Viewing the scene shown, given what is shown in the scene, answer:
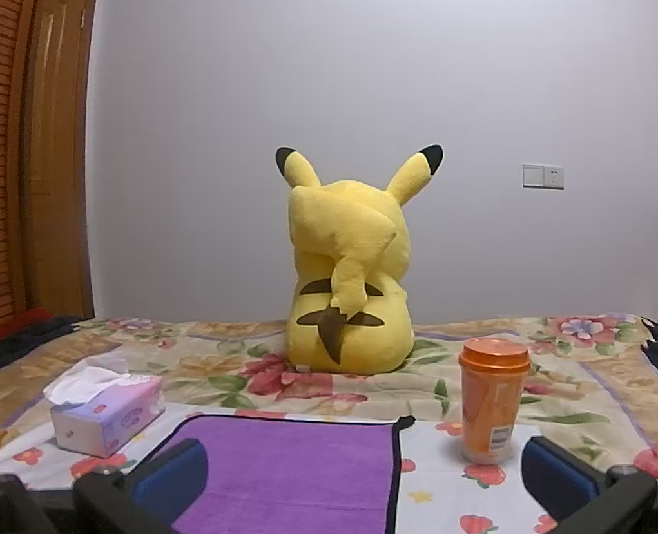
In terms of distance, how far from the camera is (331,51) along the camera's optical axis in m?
1.76

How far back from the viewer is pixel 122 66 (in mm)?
1901

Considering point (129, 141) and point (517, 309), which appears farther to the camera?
point (129, 141)

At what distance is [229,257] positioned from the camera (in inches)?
75.69

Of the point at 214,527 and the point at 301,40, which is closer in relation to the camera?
the point at 214,527

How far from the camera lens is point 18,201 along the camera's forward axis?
965 millimetres

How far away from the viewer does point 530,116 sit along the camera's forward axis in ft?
5.47

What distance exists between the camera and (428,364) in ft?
2.85

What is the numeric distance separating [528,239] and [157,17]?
6.079 ft

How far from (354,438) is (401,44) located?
1.61 meters

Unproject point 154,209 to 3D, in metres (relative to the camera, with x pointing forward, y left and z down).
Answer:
(1.952, 0.749, -0.260)

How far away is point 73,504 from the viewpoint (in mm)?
76

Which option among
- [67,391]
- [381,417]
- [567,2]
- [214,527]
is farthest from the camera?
[567,2]

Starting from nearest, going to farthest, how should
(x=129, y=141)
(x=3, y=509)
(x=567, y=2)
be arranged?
(x=3, y=509)
(x=567, y=2)
(x=129, y=141)

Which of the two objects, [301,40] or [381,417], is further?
[301,40]

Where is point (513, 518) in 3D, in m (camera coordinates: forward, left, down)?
(0.374, -0.170, 0.230)

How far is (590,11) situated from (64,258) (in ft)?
7.99

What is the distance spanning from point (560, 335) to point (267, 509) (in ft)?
2.71

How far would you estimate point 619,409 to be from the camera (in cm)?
61.8

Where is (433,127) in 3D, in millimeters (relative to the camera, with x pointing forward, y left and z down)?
(1739, -386, -538)

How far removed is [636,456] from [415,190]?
0.65 metres

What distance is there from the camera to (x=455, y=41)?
168.0 centimetres

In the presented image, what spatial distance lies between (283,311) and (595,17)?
1806 mm
